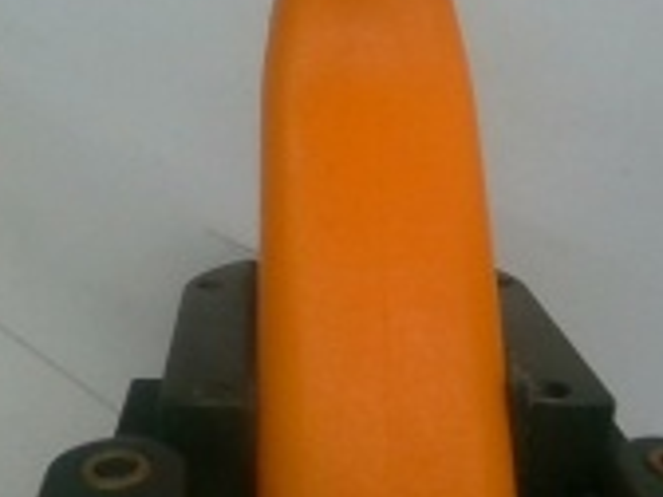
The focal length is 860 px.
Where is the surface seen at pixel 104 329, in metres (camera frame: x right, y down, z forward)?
(-0.049, 0.017, 0.181)

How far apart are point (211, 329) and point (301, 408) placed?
0.018 m

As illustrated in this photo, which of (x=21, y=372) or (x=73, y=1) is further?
(x=73, y=1)

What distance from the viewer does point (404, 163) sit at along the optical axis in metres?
0.089

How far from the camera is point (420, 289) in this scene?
0.274 feet

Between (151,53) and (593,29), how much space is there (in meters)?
0.113

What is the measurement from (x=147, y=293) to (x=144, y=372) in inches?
0.73

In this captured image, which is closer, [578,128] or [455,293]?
[455,293]

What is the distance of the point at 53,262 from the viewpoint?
18.9 centimetres

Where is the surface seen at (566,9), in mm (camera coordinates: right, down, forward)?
(60, -61, 229)

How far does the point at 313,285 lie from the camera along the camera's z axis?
83 millimetres

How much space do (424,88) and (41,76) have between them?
0.151 m

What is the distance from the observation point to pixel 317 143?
0.090 m

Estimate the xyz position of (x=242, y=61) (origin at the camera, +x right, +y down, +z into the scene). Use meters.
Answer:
(-0.023, -0.047, 0.218)

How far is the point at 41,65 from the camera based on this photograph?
0.714ft

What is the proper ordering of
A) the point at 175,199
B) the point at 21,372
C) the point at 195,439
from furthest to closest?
the point at 175,199
the point at 21,372
the point at 195,439

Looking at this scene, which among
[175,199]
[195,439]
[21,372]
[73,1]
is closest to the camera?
[195,439]

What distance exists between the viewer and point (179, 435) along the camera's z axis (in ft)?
0.255

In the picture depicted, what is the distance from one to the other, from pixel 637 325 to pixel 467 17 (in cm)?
9.2

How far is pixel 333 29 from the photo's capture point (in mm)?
96

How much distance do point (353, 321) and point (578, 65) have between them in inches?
6.22

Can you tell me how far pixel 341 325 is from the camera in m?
0.082

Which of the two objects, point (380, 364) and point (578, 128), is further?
point (578, 128)
